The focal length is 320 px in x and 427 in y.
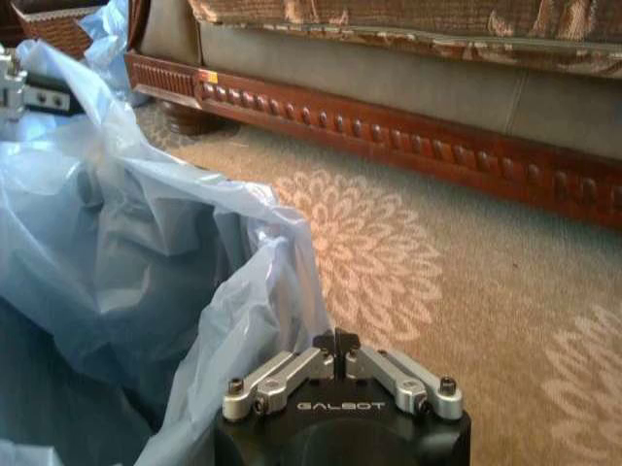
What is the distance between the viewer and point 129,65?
0.863 meters

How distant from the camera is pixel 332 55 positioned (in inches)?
24.31

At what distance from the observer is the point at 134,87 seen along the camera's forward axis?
0.887m

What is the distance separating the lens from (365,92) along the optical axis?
2.040 feet

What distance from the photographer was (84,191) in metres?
0.228

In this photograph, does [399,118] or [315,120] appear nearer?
[399,118]

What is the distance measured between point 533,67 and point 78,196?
1.791 ft

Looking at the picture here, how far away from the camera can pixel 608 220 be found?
513 millimetres

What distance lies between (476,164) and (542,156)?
3.87 inches

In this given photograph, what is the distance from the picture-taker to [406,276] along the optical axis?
56.0cm

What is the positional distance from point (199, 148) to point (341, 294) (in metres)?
0.554

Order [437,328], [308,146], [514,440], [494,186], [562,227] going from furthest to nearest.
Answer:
[308,146]
[562,227]
[494,186]
[437,328]
[514,440]

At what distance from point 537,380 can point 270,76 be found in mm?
639

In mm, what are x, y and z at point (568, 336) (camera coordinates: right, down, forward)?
(385, 111, 477)

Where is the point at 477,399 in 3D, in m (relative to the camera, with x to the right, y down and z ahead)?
(0.214, 0.158, 0.413)

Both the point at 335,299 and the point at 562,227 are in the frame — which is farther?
the point at 562,227

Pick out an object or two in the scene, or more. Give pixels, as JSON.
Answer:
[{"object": "bag", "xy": [146, 263]}]

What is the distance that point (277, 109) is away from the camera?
28.00 inches
